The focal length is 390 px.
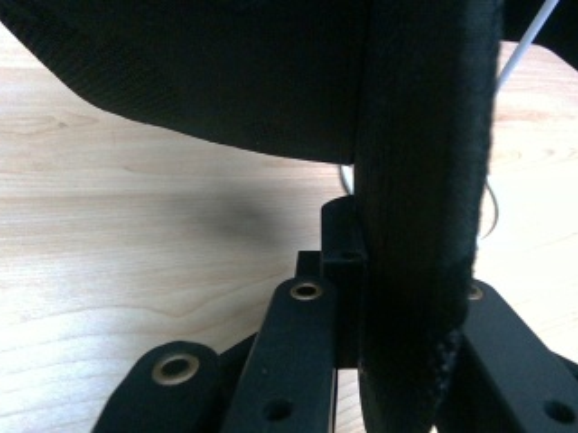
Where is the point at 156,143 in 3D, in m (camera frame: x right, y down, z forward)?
(-0.090, -0.050, 0.279)

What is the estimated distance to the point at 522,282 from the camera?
0.25 m

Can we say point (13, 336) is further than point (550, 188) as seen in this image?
No

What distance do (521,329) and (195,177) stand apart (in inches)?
9.03

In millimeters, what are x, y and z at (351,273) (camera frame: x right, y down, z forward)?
(14, 12, 84)

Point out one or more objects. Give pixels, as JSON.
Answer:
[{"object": "white rack wire", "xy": [524, 44]}, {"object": "brim", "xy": [423, 181]}]

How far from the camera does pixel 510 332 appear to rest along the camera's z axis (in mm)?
62

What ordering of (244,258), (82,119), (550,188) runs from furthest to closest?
(550,188) > (82,119) > (244,258)

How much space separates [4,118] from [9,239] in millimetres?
102

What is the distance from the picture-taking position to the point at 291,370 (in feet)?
0.18

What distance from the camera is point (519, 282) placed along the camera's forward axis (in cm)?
25.4

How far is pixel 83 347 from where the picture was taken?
184 mm

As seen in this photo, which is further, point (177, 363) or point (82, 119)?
point (82, 119)

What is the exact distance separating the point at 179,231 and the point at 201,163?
0.06 meters

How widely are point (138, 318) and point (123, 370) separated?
0.03 metres

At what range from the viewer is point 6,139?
0.844 ft

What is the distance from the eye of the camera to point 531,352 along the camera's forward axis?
57 mm

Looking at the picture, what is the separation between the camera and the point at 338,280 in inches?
3.35
